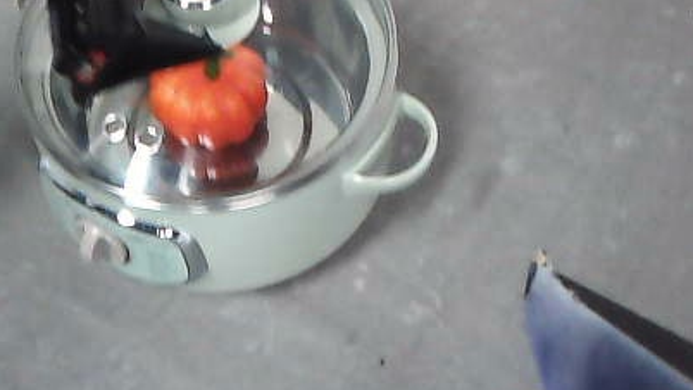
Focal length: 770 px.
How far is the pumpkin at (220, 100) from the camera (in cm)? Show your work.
True size ≈ 7.7 cm
Edge pixels: (159, 120), (267, 86)
Size in pixels = √((267 - 159)² + (120 - 86)²) = 113 px
Depth = focal length × true size / size in pixels = 770 × 7.7 / 113 = 52.5 cm
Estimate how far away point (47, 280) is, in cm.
55.2
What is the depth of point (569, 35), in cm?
65.4
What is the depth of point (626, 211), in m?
0.564
